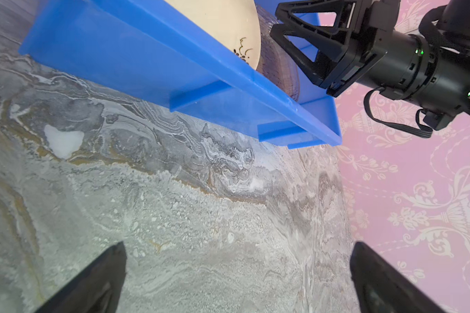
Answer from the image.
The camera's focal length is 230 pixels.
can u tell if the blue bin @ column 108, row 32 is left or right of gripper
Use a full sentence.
To reach the blue bin @ column 108, row 32, the hand has to go left.
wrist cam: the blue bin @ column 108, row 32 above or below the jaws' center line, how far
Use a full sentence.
In the gripper's frame, the blue bin @ column 108, row 32 sits relative to its pointing line, up or down, at 7.4 cm up.
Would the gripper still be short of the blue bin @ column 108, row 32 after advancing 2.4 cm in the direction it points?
yes
